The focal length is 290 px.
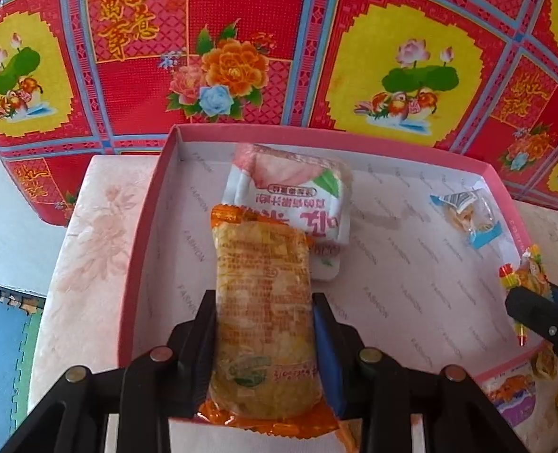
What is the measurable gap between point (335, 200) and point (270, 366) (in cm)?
9.6

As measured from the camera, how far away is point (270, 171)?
15.7 centimetres

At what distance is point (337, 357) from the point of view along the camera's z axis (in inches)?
3.08

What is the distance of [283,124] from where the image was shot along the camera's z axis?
0.19 meters

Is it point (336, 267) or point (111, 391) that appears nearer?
point (111, 391)

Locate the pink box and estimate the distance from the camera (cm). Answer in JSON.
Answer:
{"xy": [142, 233], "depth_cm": 13.4}

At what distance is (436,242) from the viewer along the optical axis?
0.632 ft

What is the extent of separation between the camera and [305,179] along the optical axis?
0.16 meters

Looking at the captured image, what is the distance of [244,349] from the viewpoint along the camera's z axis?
0.314ft

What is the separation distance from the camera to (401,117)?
0.19 meters

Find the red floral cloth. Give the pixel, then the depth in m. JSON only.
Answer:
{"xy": [274, 21], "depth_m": 0.133}

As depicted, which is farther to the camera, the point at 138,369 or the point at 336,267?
the point at 336,267

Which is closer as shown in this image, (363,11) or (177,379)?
(177,379)

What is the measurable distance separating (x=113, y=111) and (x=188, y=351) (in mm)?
178

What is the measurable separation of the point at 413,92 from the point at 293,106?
8.6 centimetres

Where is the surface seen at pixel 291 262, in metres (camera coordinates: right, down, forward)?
(0.005, 0.015, 0.122)

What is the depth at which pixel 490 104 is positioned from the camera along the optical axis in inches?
6.67

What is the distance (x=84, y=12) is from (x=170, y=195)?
0.14m

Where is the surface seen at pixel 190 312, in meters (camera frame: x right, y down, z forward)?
(-0.046, 0.045, 0.141)
